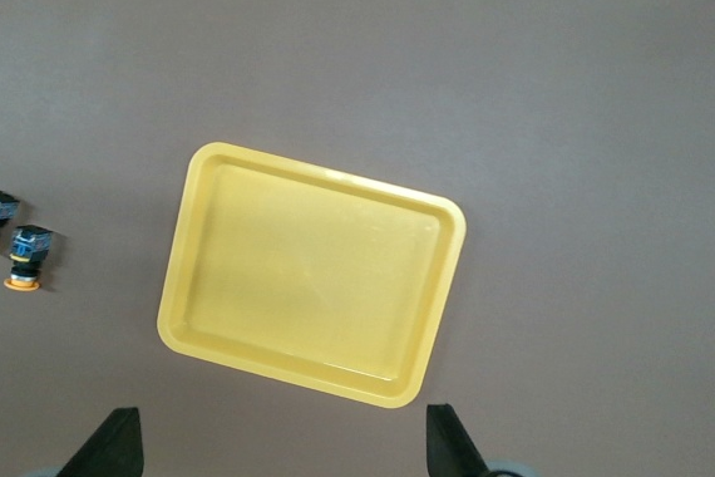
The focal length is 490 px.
Counting only the direction the gripper points, the yellow tray at column 309, row 276 is ahead of the jaw tips by 44.1 cm.
The sideways correction needed to align the end effector with the yellow tray at column 309, row 276 is 0.6 cm right.
